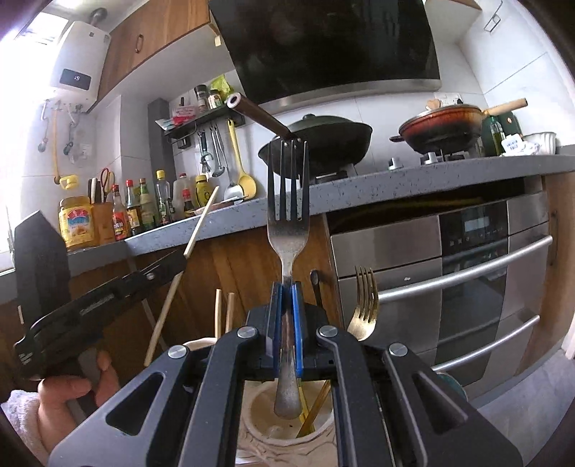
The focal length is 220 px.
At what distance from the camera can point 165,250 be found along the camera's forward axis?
1.409ft

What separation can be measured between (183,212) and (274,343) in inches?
35.80

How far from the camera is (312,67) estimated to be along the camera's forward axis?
2.298 ft

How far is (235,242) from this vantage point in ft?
1.29

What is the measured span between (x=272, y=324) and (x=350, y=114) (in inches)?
38.07

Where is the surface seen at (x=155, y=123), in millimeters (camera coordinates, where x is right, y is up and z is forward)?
(-676, 588, 906)

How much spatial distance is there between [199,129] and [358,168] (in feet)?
2.44

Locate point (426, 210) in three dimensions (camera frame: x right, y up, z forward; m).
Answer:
(0.267, 0.047, 0.355)

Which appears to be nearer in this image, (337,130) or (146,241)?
(146,241)

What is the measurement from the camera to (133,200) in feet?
2.25

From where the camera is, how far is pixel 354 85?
0.74 meters

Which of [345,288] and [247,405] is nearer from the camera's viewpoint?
[247,405]

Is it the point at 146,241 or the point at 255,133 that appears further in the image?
the point at 255,133

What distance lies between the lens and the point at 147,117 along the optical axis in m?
0.90

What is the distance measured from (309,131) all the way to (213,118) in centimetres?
61.1

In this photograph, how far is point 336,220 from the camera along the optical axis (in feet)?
1.24

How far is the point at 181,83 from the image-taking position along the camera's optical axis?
2.725 feet

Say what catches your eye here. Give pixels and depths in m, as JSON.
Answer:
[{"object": "gold-coloured fork", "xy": [365, 312], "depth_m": 0.145}, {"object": "silver stainless-steel fork", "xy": [287, 230], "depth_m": 0.133}]
